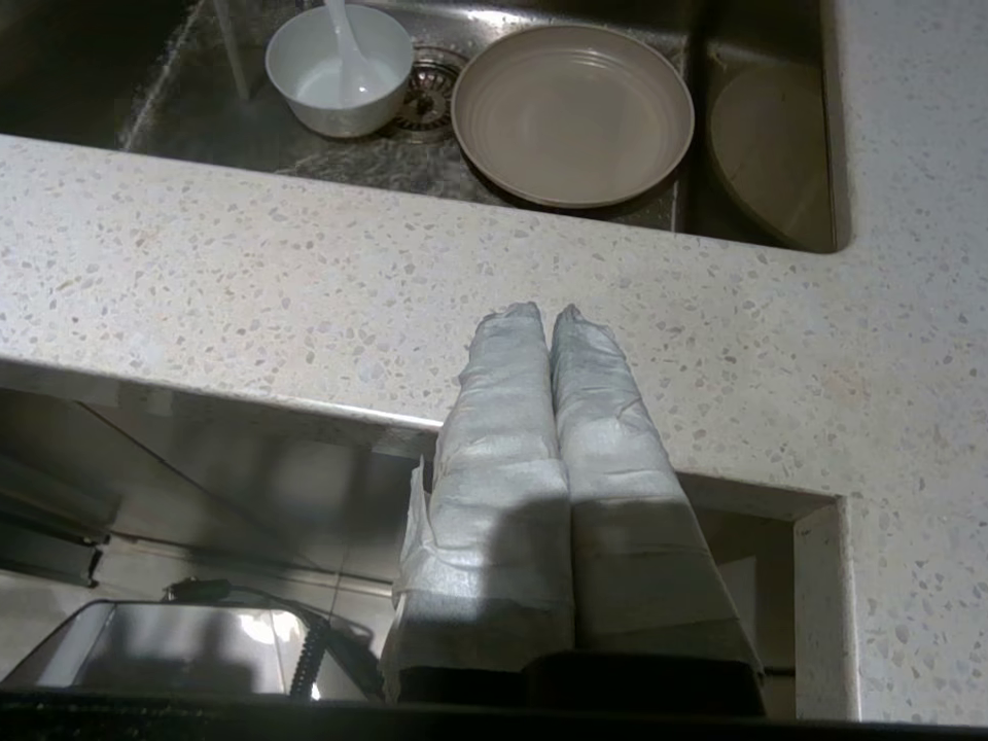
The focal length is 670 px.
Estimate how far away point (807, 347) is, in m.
0.25
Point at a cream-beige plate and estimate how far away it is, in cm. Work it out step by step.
Position in the image: (574, 116)
Edge pixels: (453, 116), (694, 116)
Size in pixels = 694 - 453 = 241 px
True size: about 19.7 cm
Depth = focal length * true size / size in pixels = 670 * 19.7 / 241 = 54.8 cm
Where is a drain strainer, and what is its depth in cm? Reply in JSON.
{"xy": [423, 121], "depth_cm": 57.7}
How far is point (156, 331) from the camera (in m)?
0.25
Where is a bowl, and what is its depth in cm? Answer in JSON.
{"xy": [300, 49], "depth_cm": 56.1}
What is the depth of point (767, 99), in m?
0.40
